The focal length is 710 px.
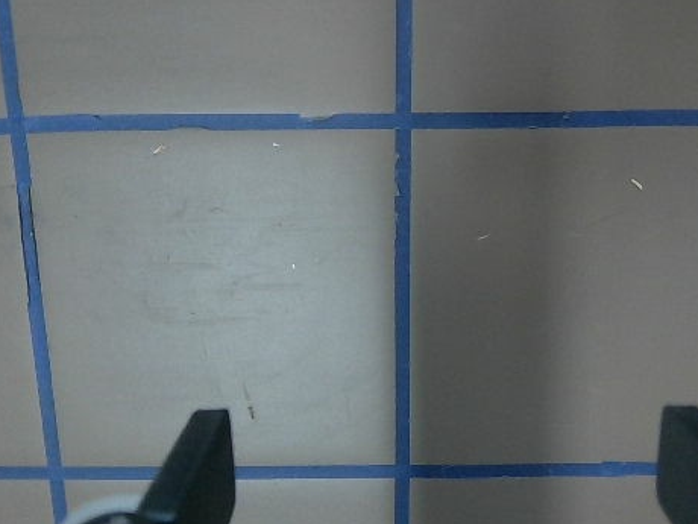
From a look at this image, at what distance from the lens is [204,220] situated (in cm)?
45.3

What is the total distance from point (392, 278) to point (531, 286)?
90 millimetres

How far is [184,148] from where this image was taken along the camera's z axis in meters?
0.44

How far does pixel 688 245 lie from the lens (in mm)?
439

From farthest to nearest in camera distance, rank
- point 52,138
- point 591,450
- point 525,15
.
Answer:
point 591,450, point 52,138, point 525,15

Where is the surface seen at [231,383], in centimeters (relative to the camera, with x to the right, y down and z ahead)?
(-7.8, 8.0, 47.8)

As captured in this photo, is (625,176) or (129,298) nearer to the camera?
(625,176)

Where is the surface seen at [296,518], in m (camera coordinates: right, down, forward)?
(-0.036, 0.178, 0.499)

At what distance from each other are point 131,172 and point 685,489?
1.276ft

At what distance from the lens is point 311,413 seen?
0.48 m

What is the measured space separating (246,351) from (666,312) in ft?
0.90

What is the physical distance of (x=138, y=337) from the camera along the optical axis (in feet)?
1.55

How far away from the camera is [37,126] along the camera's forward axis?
44.5 cm

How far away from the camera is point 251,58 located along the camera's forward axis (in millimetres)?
428

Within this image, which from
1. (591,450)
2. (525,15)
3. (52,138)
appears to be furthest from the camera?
(591,450)

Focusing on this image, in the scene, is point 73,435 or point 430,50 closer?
point 430,50

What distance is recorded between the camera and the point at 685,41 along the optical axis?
16.19 inches

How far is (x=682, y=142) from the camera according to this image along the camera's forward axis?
0.42 meters

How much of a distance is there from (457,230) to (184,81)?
19.0cm

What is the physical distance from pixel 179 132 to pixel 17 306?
158 millimetres

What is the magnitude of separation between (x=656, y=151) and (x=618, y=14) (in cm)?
8.6

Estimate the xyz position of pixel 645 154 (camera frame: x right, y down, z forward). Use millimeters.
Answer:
(183, -67, 428)

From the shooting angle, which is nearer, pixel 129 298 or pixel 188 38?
pixel 188 38
